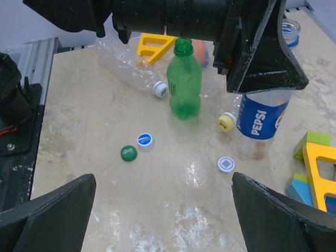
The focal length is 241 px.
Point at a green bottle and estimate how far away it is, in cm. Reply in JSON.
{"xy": [184, 82], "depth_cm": 40.1}
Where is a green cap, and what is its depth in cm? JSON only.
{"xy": [128, 153], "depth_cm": 43.6}
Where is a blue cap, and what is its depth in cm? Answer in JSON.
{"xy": [145, 140], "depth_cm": 44.6}
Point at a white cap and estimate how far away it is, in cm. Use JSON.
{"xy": [227, 163], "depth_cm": 40.9}
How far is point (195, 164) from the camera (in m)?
0.426
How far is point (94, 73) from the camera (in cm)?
58.9
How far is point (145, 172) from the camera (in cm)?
42.7
